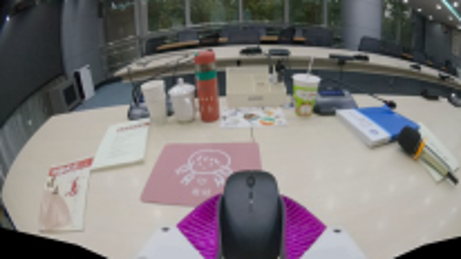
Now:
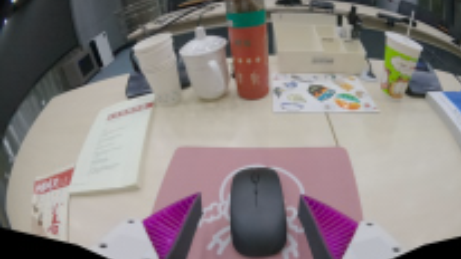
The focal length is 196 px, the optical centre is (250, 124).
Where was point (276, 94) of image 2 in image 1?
[223, 119]
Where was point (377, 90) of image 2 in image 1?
[291, 113]
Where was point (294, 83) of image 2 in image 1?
[235, 113]
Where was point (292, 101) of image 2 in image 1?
[231, 122]
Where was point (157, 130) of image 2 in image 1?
[153, 137]
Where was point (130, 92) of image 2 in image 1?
[132, 116]
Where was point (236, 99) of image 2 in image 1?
[199, 121]
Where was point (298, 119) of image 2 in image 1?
[233, 131]
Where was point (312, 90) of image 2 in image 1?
[245, 116]
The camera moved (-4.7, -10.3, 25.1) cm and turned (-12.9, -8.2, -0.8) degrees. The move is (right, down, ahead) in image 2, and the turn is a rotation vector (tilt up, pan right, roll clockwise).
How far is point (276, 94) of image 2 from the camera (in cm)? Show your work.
Same point in image 1: (223, 119)
Lens distortion: small
Without the rotation = (223, 119) rotated by (12.9, 8.2, 0.8) degrees = (251, 74)
Disparity in x = 251 - 276 = -25 px
Pixels from centre = 251 - 250 = 1 px
Depth = (focal length × move right - pixels from centre × move ahead) / disparity = (196 × (-4.7) - 1 × 25.1) / (-25) = (-921.2 - 25.1) / (-25) = -946.3 / (-25) = 37.9 cm
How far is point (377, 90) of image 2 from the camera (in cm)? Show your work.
Same point in image 1: (291, 113)
Lens distortion: too large to triangulate
Depth ≈ 37.2 cm
